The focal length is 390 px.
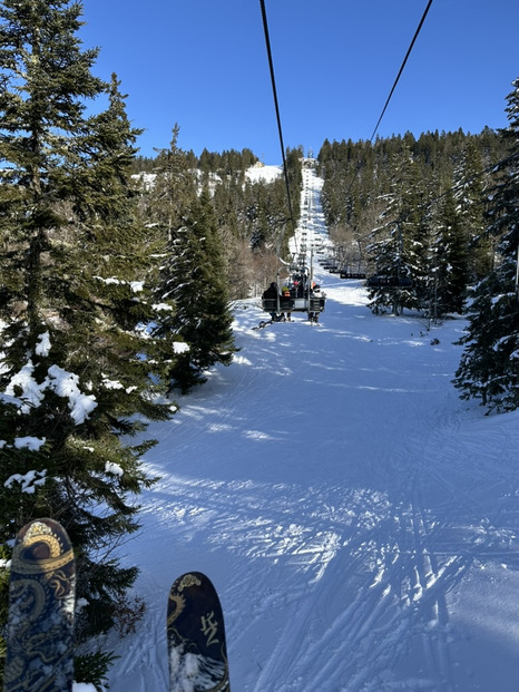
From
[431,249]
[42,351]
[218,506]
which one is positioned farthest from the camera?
[431,249]

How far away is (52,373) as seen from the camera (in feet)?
20.0

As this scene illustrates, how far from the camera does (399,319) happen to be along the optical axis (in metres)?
40.6

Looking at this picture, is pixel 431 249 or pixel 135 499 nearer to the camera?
pixel 135 499

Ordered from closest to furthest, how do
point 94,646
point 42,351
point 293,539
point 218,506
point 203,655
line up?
point 203,655 < point 42,351 < point 94,646 < point 293,539 < point 218,506

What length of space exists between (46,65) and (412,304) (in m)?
38.6

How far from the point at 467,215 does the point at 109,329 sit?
176ft

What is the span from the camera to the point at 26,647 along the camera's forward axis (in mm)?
2803

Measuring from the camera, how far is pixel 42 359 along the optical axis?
632 cm

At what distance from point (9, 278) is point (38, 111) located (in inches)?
119

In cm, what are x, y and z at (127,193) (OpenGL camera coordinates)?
(-286, 331, -855)

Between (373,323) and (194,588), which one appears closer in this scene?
(194,588)

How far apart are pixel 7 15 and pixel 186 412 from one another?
1946 centimetres

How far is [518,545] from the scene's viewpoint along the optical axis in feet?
23.7

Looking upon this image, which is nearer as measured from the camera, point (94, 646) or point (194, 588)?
point (194, 588)

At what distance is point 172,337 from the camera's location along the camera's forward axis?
8805mm

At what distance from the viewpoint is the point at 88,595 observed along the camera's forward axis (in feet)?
22.8

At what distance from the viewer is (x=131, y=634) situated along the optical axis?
747cm

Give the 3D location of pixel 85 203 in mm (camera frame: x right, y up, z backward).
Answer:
(-3336, 2728, -7547)

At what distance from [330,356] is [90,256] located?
27.0 metres

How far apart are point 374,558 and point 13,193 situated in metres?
9.86

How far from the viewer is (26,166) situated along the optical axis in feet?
22.8

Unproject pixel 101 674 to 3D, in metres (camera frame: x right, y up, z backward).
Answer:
(-1.70, -3.53, -4.24)
